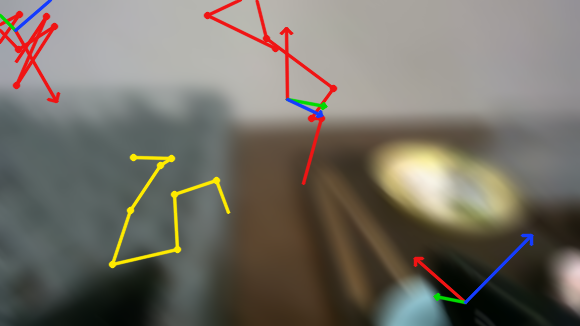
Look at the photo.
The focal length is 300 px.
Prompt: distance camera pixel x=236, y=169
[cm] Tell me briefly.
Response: The picture puts pixel x=236, y=169 at a depth of 45.0 cm.

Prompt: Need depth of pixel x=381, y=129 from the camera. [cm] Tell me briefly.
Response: The camera is separated from pixel x=381, y=129 by 60.1 cm.

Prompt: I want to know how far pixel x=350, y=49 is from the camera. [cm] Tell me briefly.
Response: The range from the camera to pixel x=350, y=49 is 56.3 cm.

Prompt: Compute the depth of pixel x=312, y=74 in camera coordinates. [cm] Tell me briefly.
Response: Judging by eye, pixel x=312, y=74 is 58.0 cm from the camera.

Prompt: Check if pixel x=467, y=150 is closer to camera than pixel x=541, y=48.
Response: yes

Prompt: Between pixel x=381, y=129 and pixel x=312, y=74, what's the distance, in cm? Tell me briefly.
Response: From pixel x=381, y=129 to pixel x=312, y=74 it is 17.8 cm.

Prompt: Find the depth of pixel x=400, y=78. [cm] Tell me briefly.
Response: In camera coordinates, pixel x=400, y=78 has a depth of 60.6 cm.

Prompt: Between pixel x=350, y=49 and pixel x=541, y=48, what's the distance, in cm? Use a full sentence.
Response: A string stretched from pixel x=350, y=49 to pixel x=541, y=48 would measure 41.3 cm.

